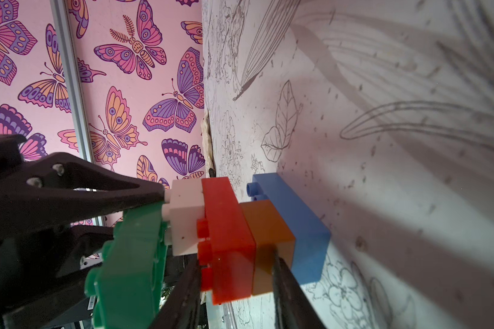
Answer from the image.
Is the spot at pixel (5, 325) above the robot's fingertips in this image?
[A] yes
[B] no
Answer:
[B]
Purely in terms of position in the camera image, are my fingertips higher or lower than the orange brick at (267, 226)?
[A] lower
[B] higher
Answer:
[A]
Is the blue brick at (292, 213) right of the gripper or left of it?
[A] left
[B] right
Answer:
[B]
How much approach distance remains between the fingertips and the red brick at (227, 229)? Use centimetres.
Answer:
1.0 centimetres
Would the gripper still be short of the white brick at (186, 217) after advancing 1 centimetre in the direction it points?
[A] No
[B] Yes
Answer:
[B]
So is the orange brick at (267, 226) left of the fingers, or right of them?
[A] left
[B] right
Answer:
[B]
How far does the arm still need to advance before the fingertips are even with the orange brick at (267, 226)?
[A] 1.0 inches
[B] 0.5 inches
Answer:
[B]
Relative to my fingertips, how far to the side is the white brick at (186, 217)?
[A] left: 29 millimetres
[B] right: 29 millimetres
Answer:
[A]
